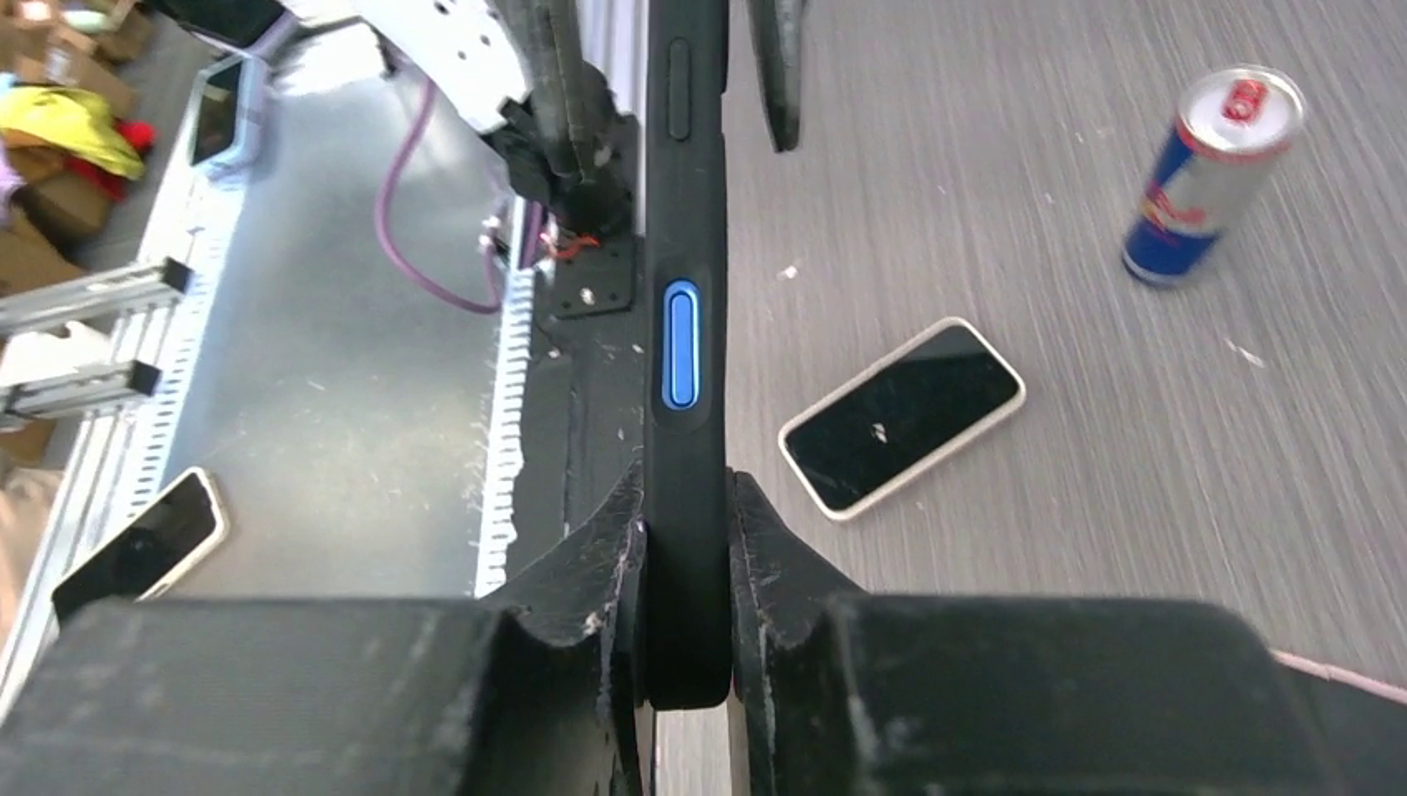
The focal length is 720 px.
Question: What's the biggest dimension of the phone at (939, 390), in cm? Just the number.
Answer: 15.1

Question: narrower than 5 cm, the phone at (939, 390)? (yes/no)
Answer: No.

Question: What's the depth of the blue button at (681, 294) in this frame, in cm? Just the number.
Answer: 10.8

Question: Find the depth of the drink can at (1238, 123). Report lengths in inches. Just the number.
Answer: 13.7

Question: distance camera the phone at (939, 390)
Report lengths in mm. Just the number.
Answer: 464

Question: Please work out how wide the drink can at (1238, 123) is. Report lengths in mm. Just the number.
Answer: 54

